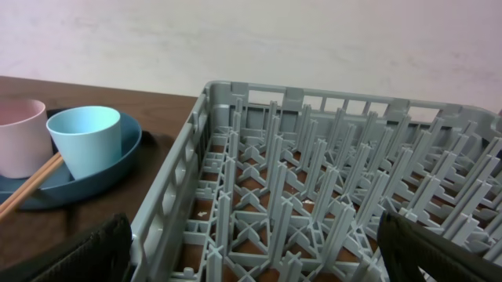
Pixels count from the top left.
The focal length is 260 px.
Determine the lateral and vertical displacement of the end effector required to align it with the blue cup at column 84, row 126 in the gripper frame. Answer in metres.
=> The alignment correction needed for the blue cup at column 84, row 126 in the gripper's frame is 0.215 m to the left and 0.049 m down.
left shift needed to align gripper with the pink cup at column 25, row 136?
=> yes
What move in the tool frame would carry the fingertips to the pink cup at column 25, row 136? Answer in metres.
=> Using the gripper's own axes, the move from the fingertips to the pink cup at column 25, row 136 is 0.260 m to the left, 0.047 m down and 0.193 m forward.
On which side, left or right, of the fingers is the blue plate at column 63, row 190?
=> Left, that's it.
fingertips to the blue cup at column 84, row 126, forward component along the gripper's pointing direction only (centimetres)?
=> 23.2 cm.
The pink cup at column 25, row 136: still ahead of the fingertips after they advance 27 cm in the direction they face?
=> no
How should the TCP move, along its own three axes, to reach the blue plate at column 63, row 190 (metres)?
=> Move 0.197 m to the left, 0.089 m down and 0.147 m forward.
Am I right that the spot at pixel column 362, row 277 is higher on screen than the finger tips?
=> No.
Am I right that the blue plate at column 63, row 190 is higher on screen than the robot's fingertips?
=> Yes.
